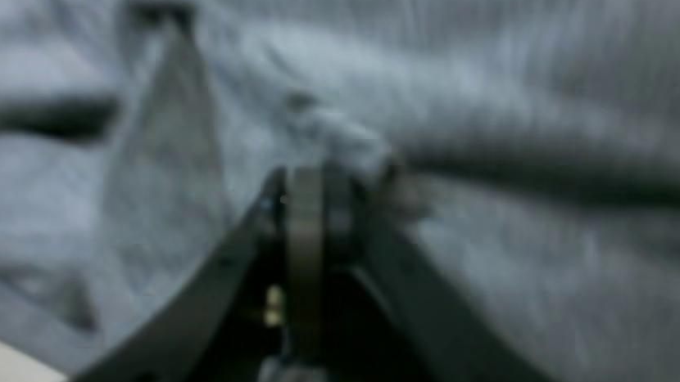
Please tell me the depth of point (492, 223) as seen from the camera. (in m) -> Approximately 0.11 m.
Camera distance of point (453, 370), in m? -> 0.06 m.
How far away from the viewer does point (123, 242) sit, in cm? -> It's about 14 cm away.
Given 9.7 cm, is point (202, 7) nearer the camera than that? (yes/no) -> No
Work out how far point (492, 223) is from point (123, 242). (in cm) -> Just about 11 cm.
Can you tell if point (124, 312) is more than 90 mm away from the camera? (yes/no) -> Yes
